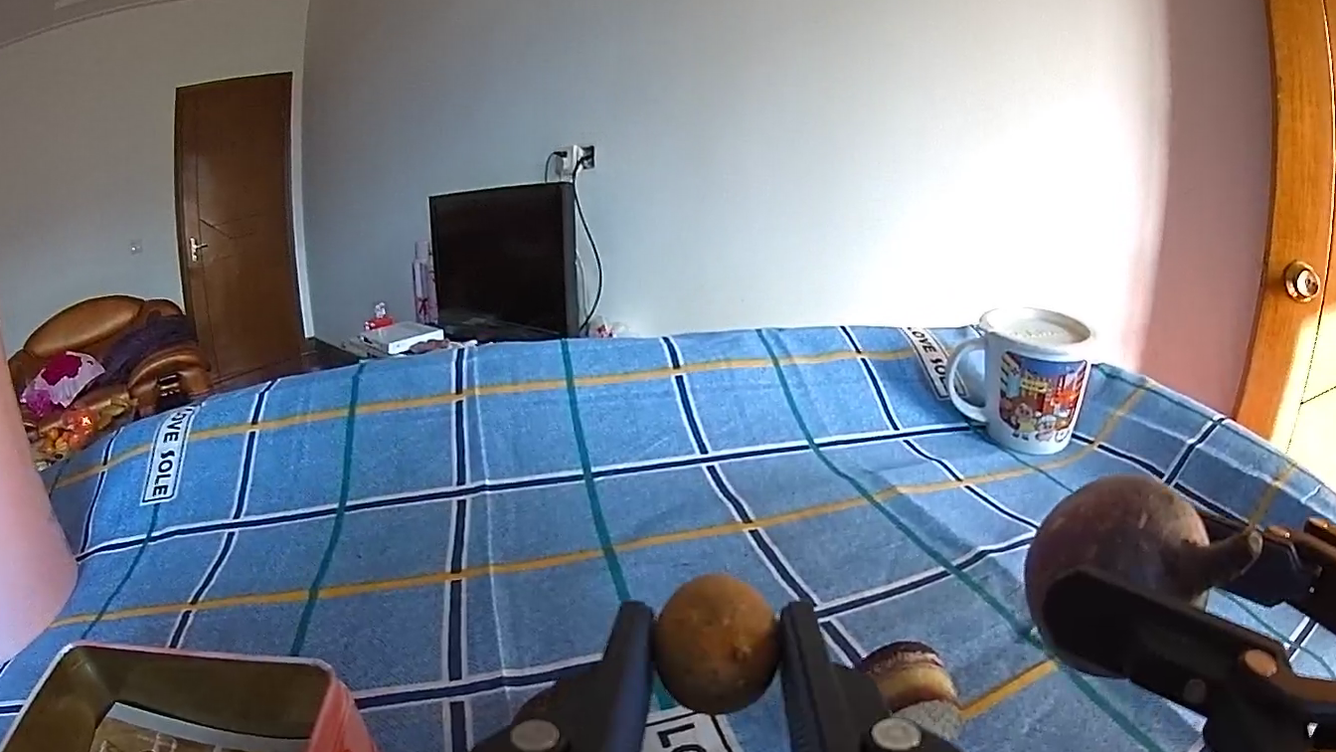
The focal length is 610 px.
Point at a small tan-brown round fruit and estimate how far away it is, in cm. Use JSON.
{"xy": [719, 658], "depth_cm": 10.6}
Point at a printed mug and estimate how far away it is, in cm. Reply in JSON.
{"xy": [1032, 379], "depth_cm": 40.0}
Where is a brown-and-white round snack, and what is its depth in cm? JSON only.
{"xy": [908, 672], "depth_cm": 18.8}
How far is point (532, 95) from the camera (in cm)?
162.2
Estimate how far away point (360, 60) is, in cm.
225.1
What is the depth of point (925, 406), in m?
0.472
